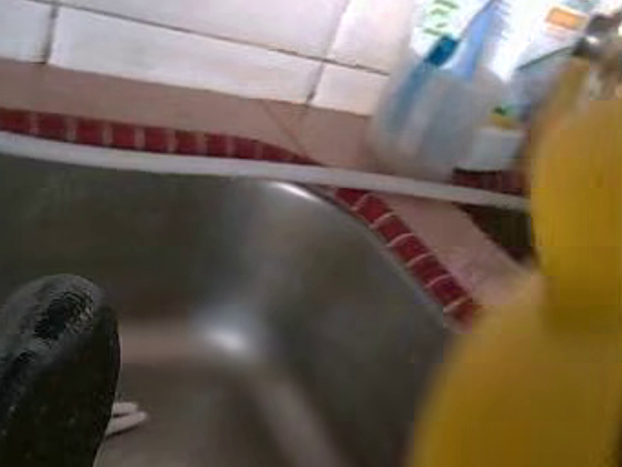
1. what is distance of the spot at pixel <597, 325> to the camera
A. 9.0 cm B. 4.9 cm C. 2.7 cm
A
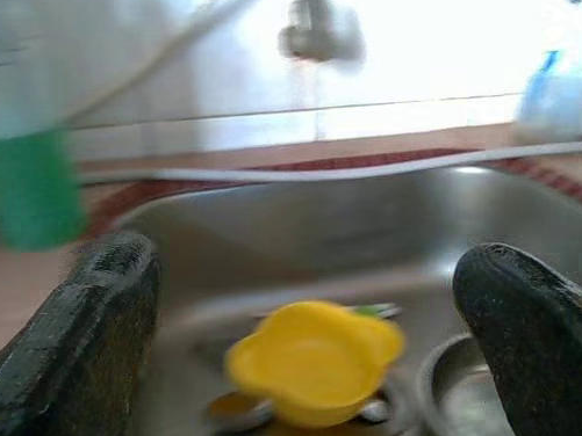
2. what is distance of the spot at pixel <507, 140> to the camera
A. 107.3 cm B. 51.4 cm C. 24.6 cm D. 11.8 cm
B
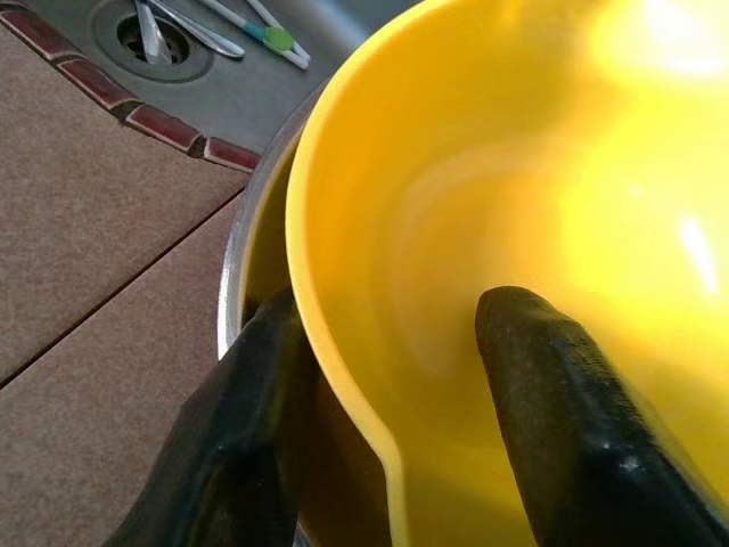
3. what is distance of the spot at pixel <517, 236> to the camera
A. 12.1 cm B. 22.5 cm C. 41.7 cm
A
